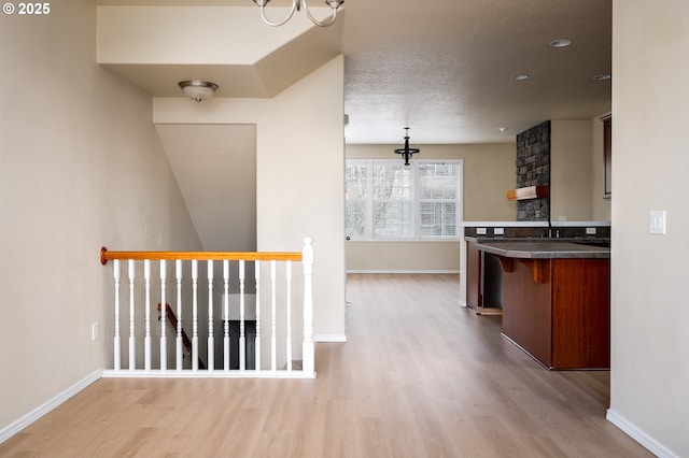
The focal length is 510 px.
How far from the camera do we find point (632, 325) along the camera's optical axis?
2648 millimetres

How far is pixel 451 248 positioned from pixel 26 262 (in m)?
8.62

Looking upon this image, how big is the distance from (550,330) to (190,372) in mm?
2643

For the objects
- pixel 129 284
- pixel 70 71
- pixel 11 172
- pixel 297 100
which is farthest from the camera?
pixel 297 100

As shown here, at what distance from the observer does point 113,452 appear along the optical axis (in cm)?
244

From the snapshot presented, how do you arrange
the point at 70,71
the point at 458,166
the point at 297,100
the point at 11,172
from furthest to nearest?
the point at 458,166, the point at 297,100, the point at 70,71, the point at 11,172

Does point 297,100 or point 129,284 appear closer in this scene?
point 129,284

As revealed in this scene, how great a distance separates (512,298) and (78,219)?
141 inches

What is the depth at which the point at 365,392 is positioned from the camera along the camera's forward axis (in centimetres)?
328

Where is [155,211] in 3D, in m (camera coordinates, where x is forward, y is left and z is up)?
(4.72, 1.76, 0.17)

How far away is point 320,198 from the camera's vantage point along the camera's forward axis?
4.66 meters

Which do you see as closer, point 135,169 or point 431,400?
point 431,400

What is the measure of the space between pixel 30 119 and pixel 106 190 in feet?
3.16

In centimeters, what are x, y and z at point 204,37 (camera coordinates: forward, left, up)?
(369, 103, 140)

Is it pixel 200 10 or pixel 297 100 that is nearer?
pixel 200 10

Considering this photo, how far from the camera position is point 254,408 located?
2992mm

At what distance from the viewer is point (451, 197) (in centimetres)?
1058

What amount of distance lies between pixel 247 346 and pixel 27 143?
4.97 meters

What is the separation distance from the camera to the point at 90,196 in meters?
3.54

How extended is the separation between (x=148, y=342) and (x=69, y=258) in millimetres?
815

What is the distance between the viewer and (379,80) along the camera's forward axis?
5496 mm

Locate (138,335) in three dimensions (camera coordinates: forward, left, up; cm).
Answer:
(440, 179, -93)

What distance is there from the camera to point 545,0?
3.51 meters
